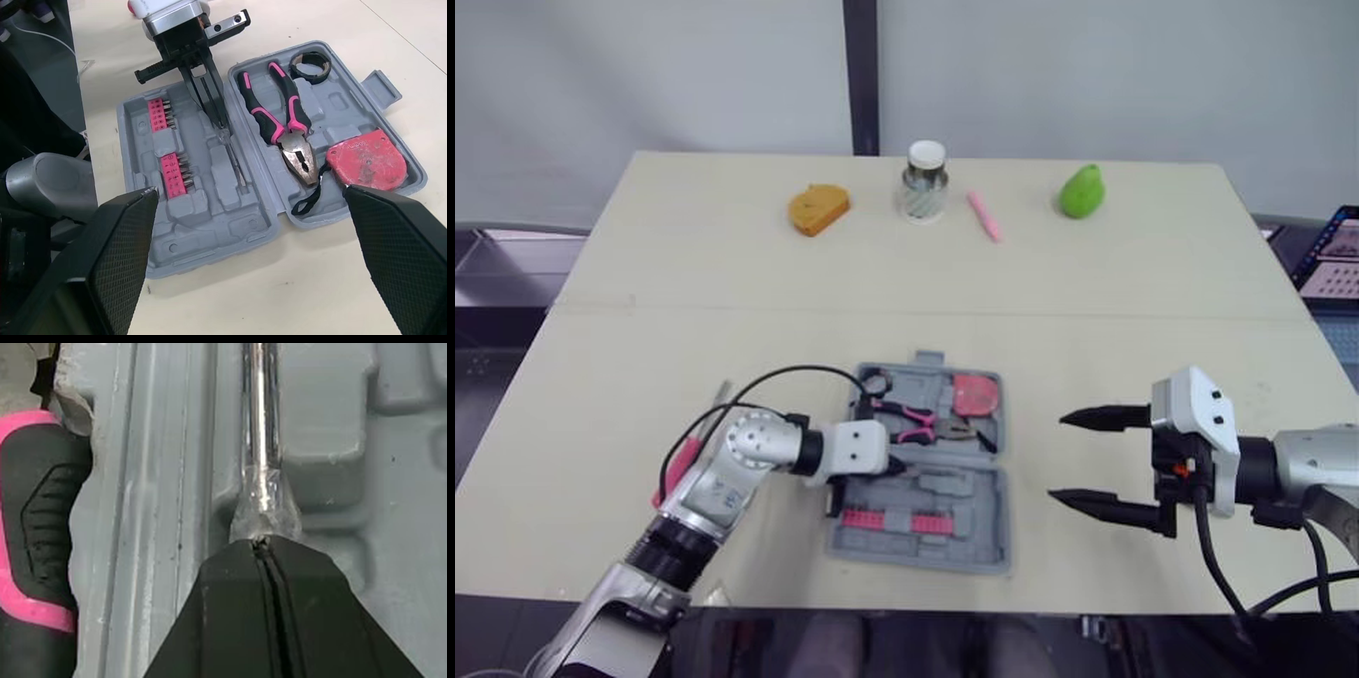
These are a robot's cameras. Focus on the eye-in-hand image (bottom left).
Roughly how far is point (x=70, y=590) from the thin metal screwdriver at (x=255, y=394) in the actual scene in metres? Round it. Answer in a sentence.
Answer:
I get 0.05 m.
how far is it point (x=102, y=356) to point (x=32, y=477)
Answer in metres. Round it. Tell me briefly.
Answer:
About 0.03 m.
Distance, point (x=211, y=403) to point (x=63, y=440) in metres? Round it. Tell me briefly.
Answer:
approx 0.03 m
